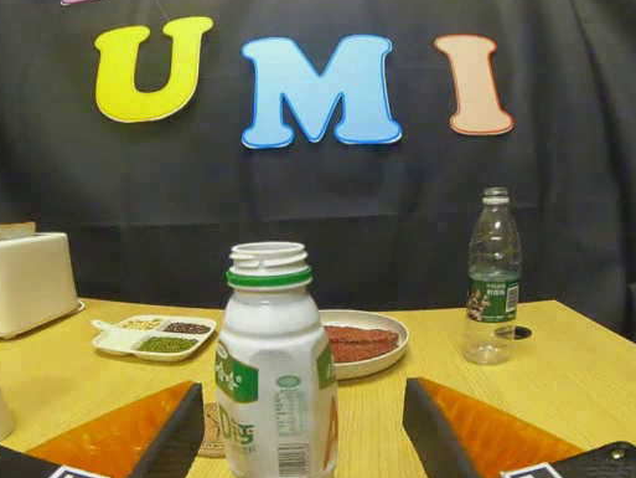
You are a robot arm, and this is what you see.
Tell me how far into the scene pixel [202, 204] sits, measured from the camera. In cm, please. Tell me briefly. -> Looks like 82.8 centimetres.
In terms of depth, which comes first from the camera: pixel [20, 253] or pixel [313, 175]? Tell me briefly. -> Pixel [20, 253] is the nearer one.
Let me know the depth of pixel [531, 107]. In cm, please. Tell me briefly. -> 79.3 centimetres from the camera.
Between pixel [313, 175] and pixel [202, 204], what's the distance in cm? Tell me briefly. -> ~24.1 centimetres
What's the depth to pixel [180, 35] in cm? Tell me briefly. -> Approximately 80.0 centimetres.
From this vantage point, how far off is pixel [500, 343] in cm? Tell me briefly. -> Pixel [500, 343] sits about 41.9 centimetres away.
